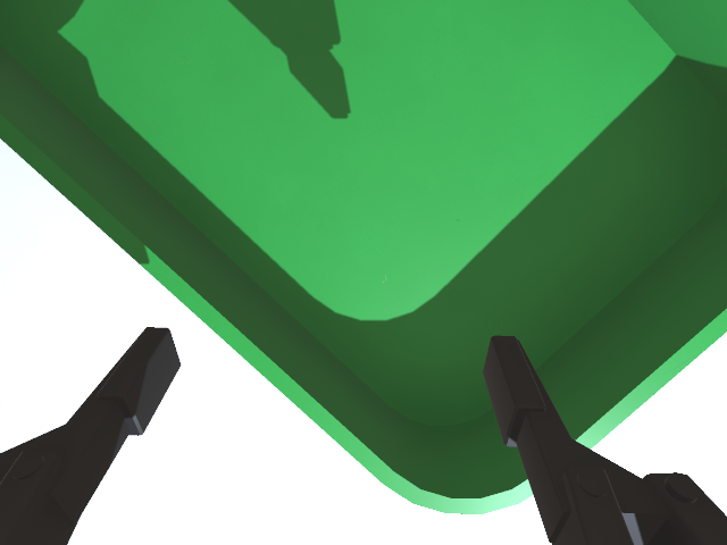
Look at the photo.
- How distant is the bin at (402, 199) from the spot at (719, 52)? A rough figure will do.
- 12 cm
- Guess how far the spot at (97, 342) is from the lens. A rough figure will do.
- 19 cm
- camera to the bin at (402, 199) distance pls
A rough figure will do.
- 17 cm
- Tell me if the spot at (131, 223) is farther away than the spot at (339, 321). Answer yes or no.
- no
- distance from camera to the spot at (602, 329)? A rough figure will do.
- 16 cm
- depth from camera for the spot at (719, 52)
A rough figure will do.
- 15 cm
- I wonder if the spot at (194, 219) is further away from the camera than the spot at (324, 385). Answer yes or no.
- yes
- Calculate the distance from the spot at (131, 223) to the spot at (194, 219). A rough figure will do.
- 4 cm
